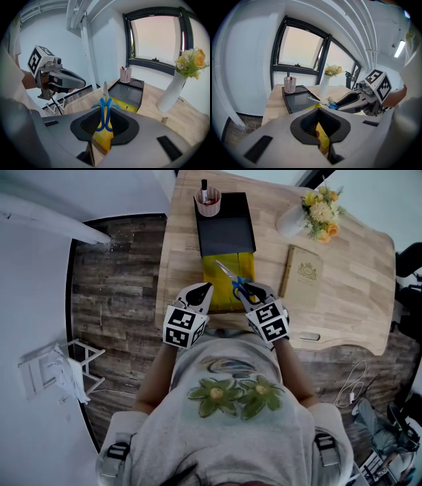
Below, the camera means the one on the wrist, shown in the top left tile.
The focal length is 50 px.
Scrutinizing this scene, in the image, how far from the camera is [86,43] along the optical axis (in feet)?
2.790

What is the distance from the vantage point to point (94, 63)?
130.7cm

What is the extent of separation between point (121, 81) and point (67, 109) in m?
0.465

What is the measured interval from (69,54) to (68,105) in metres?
1.409

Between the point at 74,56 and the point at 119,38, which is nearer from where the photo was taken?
the point at 119,38

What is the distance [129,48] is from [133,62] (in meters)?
0.251

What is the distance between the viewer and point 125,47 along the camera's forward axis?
2.262 feet

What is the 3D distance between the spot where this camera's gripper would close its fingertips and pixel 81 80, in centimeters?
9.3

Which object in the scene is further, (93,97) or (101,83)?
(101,83)

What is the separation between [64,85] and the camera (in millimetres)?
109

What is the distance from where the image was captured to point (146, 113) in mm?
206

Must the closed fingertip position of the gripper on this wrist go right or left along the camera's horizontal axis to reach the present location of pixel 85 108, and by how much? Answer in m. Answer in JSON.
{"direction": "left", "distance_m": 0.124}

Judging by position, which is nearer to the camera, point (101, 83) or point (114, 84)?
point (114, 84)

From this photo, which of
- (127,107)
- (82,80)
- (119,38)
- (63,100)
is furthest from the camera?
(63,100)

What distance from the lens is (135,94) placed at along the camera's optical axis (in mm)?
266

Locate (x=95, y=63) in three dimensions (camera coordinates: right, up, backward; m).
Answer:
(-0.288, 0.555, -1.298)

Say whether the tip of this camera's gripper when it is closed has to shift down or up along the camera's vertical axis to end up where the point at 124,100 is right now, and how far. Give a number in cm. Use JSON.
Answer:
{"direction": "down", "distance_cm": 3.9}

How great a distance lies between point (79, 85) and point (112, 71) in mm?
800

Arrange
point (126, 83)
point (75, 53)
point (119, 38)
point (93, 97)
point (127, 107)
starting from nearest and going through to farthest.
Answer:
point (127, 107)
point (126, 83)
point (93, 97)
point (119, 38)
point (75, 53)

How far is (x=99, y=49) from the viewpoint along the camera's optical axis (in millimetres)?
911

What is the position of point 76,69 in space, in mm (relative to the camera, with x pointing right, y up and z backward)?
(-898, 408, -1337)

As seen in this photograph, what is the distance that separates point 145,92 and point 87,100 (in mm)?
476

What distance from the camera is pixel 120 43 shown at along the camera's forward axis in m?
0.598

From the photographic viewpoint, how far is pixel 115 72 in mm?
826

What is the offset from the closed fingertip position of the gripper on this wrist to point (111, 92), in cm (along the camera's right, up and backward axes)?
(4.5, -0.7, -20.4)

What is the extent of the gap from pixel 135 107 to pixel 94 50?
1.346 metres

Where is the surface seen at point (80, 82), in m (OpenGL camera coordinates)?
(-0.071, 0.003, -0.131)
